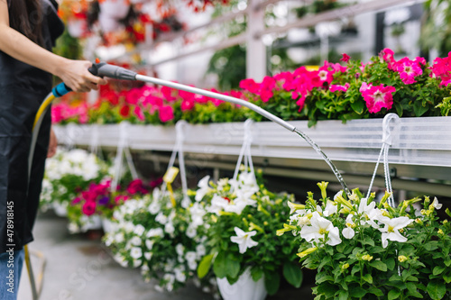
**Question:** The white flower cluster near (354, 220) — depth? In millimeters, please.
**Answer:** 1505

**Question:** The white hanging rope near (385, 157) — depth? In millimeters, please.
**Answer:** 1601

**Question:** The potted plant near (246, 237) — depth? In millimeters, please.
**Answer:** 1827

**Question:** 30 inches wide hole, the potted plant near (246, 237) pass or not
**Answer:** yes

